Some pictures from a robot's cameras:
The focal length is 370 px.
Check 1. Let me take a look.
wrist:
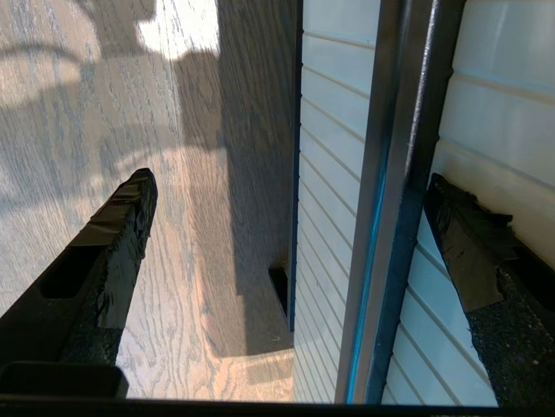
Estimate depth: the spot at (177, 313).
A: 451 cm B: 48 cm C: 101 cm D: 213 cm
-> B
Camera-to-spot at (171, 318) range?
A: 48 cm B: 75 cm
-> A
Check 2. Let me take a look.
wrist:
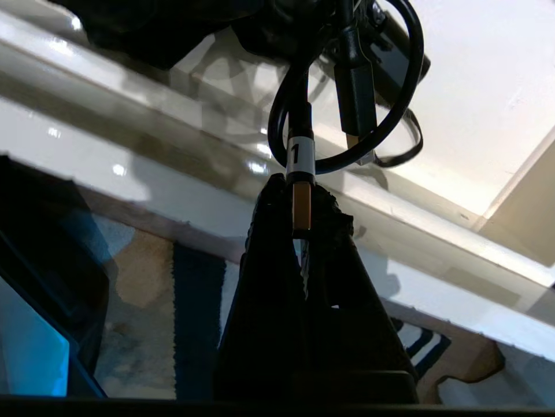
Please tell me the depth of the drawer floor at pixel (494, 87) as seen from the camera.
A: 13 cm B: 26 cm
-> B
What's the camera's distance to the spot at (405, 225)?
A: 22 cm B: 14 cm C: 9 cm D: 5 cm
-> A
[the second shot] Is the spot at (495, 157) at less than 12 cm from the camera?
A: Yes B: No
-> B
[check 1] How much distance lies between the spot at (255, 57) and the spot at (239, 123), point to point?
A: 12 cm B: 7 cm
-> B
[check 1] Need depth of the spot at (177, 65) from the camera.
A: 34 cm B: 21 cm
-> A
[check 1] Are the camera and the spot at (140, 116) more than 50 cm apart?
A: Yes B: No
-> B
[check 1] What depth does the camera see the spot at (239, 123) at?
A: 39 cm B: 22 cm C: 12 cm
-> A
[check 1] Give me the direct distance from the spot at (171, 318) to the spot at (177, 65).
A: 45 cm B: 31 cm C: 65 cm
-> B
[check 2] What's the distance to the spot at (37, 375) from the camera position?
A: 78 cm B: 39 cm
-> B
